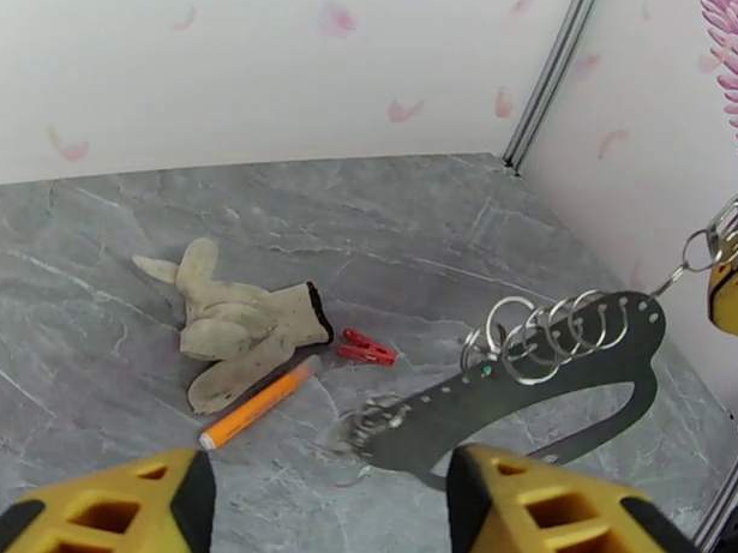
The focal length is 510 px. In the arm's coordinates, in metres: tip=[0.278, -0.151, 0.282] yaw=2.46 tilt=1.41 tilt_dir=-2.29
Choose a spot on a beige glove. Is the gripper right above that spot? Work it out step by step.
Beige glove: pixel (241, 326)
Going straight down, the gripper lands: below the image
Gap right in the image ≈ -0.019 m
Gap up in the image ≈ 0.224 m
Image right, in the arm's axes = (cos(yaw), sin(yaw)) = (cos(2.46), sin(2.46)) = (-0.777, 0.630)
Image up, in the arm's axes = (-sin(yaw), cos(yaw)) = (-0.630, -0.777)
Move = gap right * image right + gap up * image up = -0.019 * (-0.777, 0.630) + 0.224 * (-0.630, -0.777) = (-0.126, -0.186) m
Goal = tip + move = (0.278, -0.151) + (-0.126, -0.186) = (0.152, -0.337) m
Length of the move = sqrt((-0.126)^2 + (-0.186)^2) = 0.225 m
Lined up (within 0.02 m)? 0.225 >= 0.02, so no
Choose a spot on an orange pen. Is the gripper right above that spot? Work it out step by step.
Orange pen: pixel (241, 418)
Going straight down, the gripper lands: below the image
Gap right in the image ≈ -0.007 m
Gap up in the image ≈ 0.161 m
Image right, in the arm's axes = (cos(yaw), sin(yaw)) = (cos(2.46), sin(2.46)) = (-0.777, 0.630)
Image up, in the arm's axes = (-sin(yaw), cos(yaw)) = (-0.630, -0.777)
Move = gap right * image right + gap up * image up = -0.007 * (-0.777, 0.630) + 0.161 * (-0.630, -0.777) = (-0.096, -0.130) m
Goal = tip + move = (0.278, -0.151) + (-0.096, -0.130) = (0.182, -0.281) m
Length of the move = sqrt((-0.096)^2 + (-0.130)^2) = 0.162 m
Lined up (within 0.02 m)? 0.162 >= 0.02, so no
